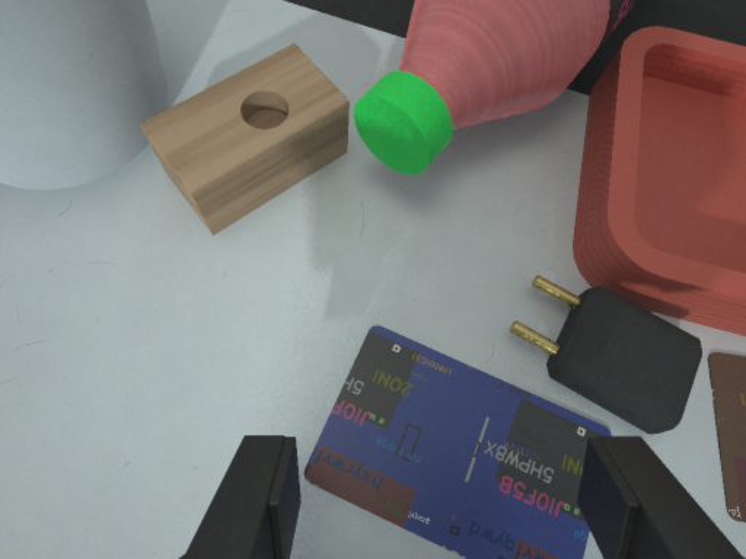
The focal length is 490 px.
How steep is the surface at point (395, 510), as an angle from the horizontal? 0°
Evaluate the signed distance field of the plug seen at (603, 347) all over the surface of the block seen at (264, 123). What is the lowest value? 0.085 m
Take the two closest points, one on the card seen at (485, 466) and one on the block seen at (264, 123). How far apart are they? 0.061 m
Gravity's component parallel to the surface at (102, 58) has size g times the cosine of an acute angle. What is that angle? 3°
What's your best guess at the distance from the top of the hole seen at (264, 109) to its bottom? 0.009 m
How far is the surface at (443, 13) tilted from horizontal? 36°
